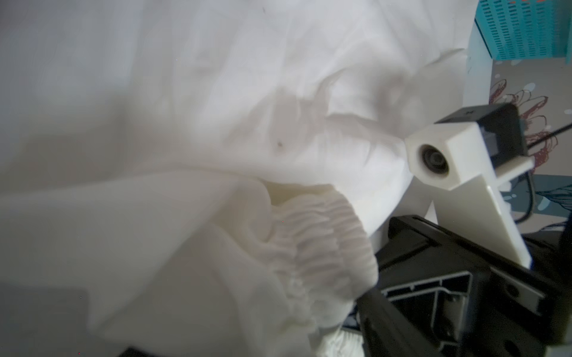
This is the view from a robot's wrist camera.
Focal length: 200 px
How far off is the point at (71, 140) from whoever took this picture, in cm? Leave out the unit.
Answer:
6.5
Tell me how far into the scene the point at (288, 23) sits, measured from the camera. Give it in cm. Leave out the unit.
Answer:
10.6
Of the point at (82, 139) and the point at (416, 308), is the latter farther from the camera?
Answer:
Yes.
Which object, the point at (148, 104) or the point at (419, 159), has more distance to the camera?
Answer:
point at (419, 159)
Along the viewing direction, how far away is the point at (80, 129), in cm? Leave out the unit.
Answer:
6.6
